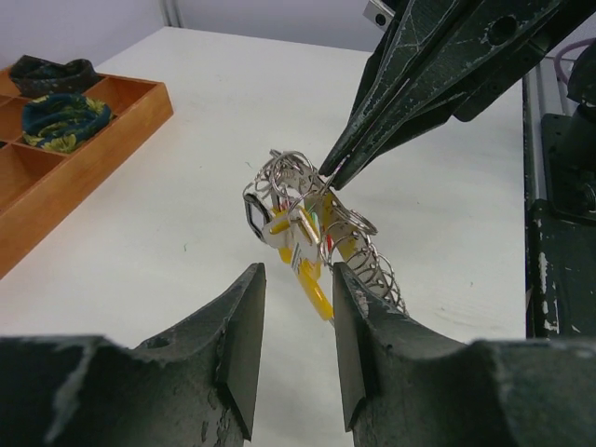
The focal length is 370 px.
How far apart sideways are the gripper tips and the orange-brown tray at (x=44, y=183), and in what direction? left: 9.8 inches
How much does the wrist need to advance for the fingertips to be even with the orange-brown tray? 6.9 inches
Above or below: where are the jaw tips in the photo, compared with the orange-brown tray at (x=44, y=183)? below
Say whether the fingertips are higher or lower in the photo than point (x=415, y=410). higher
